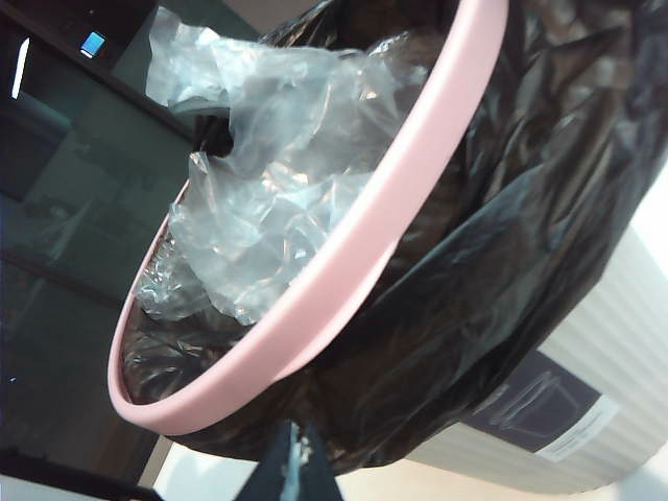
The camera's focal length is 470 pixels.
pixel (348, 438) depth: 0.13 m
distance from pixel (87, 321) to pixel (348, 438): 2.78 m
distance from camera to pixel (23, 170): 2.49 m
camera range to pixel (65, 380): 2.45 m
